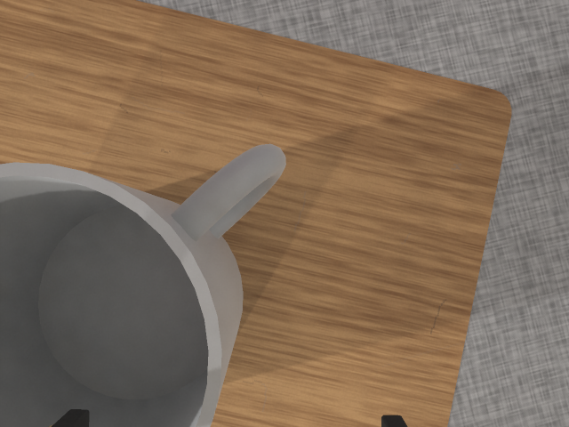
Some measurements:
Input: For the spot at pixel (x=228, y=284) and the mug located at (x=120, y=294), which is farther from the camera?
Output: mug located at (x=120, y=294)
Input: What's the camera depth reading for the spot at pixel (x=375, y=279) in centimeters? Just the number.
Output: 19.1
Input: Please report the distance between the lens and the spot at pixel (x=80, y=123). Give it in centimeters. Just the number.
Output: 18.8
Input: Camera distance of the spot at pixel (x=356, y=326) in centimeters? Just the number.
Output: 18.9
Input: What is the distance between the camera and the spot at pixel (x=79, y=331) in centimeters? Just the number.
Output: 18.0
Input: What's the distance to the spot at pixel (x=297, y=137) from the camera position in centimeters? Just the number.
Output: 19.2
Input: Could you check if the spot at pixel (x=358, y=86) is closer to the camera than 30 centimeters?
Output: Yes
